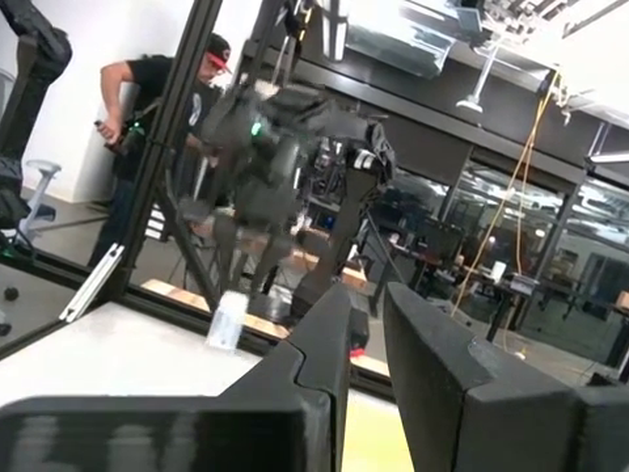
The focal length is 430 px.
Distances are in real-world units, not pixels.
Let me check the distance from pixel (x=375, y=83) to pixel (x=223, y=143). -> 14.5ft
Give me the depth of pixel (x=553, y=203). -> 14.4ft
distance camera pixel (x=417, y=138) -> 14.8ft
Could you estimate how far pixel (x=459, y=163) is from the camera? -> 14.7ft
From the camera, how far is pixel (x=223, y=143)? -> 1.6ft
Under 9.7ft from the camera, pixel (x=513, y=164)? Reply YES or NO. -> NO
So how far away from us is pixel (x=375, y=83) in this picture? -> 14.9ft
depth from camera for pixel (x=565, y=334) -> 14.0ft
